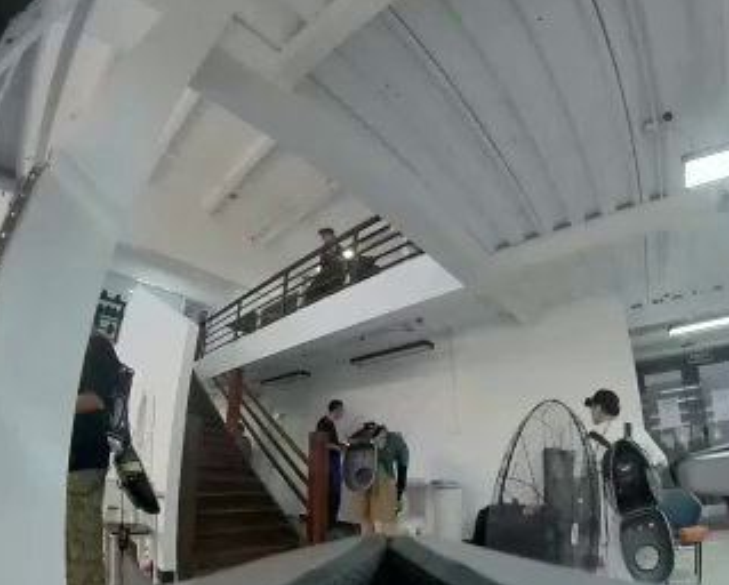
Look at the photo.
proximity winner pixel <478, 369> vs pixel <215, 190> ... pixel <478, 369>
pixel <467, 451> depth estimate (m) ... 3.4
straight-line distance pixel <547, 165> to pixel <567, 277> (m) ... 1.4
